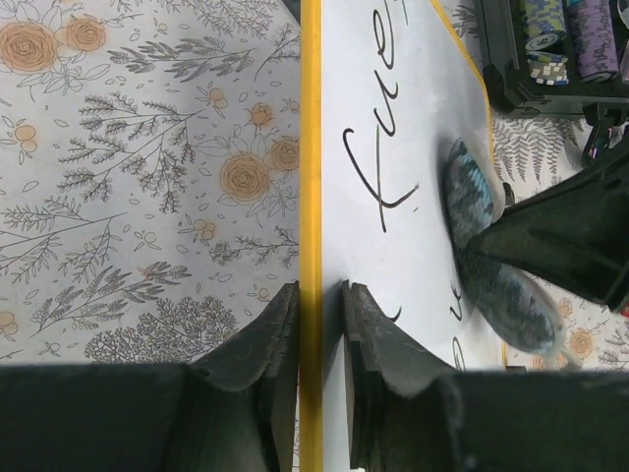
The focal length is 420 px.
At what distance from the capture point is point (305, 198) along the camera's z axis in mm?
140

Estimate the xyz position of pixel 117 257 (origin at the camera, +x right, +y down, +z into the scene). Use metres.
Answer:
(-0.142, 0.015, 0.311)

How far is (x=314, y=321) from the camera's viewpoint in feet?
0.42

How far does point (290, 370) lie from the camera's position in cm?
8.3

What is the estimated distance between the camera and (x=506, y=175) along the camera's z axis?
40.0 cm

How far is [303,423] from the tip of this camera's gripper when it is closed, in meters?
0.04

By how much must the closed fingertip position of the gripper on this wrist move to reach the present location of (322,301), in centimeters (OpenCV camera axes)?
(-0.2, 0.0, -1.5)

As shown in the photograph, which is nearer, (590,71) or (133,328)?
(133,328)

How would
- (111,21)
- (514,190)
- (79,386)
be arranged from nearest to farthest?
(79,386)
(111,21)
(514,190)

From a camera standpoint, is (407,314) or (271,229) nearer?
(407,314)

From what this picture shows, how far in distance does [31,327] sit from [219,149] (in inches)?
7.15

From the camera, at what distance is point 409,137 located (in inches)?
8.39

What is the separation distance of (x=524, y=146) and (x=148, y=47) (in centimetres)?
35.1

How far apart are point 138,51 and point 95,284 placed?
0.594 ft

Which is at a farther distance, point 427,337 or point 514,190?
point 514,190

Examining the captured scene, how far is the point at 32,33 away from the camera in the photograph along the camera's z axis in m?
0.32

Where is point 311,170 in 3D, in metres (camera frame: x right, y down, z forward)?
(-0.001, -0.022, 0.141)

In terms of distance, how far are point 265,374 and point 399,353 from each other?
0.03m

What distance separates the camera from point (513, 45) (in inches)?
14.16

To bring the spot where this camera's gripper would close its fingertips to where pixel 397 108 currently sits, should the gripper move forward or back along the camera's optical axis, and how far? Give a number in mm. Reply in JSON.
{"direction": "forward", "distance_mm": 55}

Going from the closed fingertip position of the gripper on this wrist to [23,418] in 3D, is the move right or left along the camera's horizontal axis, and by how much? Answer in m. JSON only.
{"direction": "left", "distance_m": 0.026}

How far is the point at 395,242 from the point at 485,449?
0.525 feet

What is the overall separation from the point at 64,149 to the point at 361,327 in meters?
0.30

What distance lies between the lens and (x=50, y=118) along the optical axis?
0.31 meters

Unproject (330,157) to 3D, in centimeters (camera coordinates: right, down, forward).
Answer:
(0.6, -2.8, 15.0)

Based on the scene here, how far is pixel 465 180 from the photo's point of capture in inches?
9.46

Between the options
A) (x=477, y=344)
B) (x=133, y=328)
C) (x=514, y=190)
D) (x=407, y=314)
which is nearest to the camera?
(x=407, y=314)
